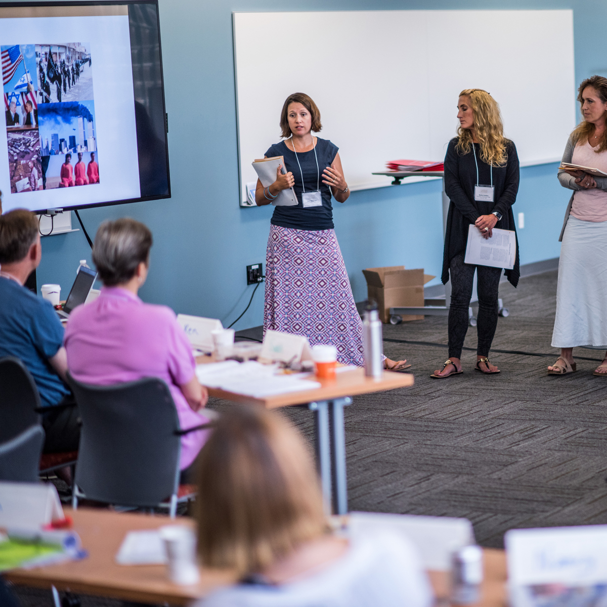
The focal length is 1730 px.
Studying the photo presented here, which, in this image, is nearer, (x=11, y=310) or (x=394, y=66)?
(x=11, y=310)

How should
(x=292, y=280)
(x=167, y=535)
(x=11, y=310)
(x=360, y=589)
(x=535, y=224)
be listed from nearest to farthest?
(x=360, y=589), (x=167, y=535), (x=11, y=310), (x=292, y=280), (x=535, y=224)

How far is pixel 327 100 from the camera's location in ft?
44.2

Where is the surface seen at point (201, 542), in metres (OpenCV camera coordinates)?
(-0.14, 0.32, 2.32)

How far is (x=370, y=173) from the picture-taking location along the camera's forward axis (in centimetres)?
1420

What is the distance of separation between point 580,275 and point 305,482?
26.3 ft

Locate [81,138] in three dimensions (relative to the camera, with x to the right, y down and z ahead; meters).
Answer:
(-1.23, -0.92, 9.62)

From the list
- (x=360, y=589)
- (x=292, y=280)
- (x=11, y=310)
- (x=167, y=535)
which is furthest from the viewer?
(x=292, y=280)

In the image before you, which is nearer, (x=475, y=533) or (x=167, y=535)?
(x=167, y=535)

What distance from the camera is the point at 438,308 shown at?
13773 mm

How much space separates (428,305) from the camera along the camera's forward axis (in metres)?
14.4

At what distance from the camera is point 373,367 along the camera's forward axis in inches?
216

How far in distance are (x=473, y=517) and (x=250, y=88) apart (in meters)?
6.47

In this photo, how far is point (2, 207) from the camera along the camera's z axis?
8.71 m

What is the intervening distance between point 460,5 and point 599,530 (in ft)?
43.4

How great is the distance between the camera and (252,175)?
12680mm

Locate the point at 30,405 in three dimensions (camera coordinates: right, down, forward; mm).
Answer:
(-823, 309, 5223)

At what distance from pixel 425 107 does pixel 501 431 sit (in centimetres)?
685

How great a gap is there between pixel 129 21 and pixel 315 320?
1995 mm

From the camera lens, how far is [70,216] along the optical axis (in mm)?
10719

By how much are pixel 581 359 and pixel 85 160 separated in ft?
11.7

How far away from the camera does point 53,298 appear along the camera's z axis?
837cm

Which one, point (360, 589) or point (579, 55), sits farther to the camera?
point (579, 55)
